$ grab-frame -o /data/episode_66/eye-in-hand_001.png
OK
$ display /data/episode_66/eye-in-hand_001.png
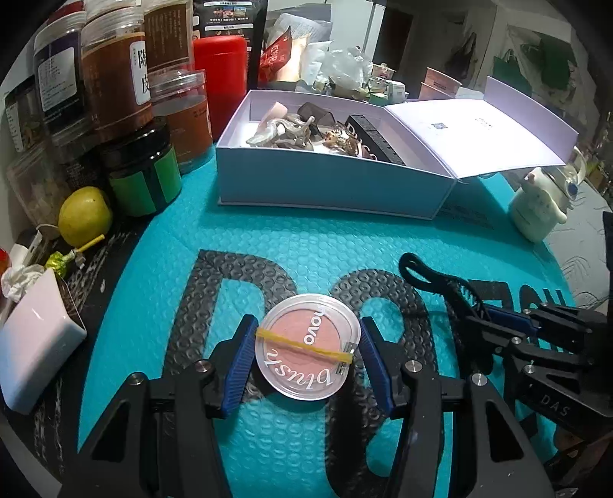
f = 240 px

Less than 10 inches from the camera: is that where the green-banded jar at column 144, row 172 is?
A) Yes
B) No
A) Yes
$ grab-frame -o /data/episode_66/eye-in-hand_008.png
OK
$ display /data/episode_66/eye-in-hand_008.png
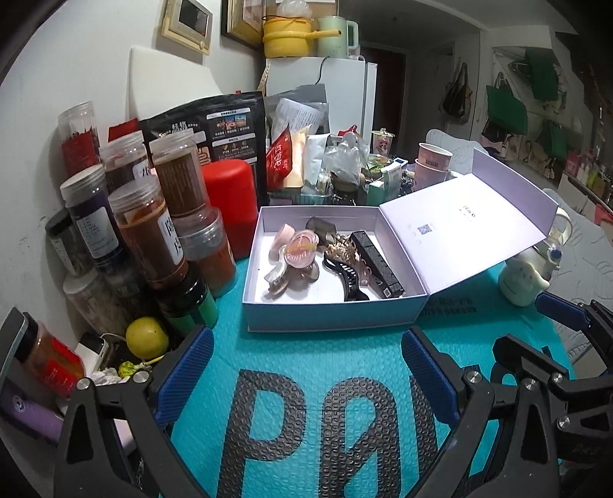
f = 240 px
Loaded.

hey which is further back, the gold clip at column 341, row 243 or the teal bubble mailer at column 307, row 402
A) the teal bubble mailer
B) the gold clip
B) the gold clip
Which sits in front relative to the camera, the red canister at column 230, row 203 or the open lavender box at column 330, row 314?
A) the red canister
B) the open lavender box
B) the open lavender box
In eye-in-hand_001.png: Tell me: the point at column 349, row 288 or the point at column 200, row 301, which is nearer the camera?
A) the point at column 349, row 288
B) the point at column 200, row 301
B) the point at column 200, row 301
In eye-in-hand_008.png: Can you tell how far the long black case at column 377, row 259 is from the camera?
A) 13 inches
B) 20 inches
A) 13 inches
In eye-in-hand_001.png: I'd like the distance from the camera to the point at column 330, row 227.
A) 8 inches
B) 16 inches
A) 8 inches
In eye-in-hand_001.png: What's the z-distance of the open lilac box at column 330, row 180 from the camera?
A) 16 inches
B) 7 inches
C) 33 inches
B) 7 inches
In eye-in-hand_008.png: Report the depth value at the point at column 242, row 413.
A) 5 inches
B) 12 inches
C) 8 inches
C) 8 inches
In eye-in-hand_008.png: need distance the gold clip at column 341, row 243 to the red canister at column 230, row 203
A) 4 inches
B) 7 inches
B) 7 inches
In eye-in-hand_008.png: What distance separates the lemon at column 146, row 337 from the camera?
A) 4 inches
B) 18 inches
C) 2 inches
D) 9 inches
D) 9 inches
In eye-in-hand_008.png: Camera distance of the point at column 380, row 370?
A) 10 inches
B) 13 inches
A) 10 inches
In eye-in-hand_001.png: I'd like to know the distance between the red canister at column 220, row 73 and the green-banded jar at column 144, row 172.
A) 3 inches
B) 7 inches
B) 7 inches
